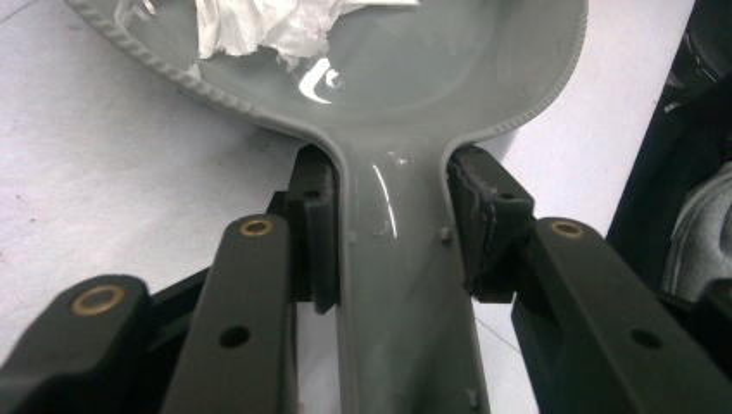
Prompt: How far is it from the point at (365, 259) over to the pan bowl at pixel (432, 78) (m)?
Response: Around 0.077 meters.

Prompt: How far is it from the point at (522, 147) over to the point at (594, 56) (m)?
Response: Around 0.074 meters.

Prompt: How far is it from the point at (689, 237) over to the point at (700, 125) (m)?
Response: Around 0.167 meters.

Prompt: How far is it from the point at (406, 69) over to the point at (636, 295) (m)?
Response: Around 0.099 meters.

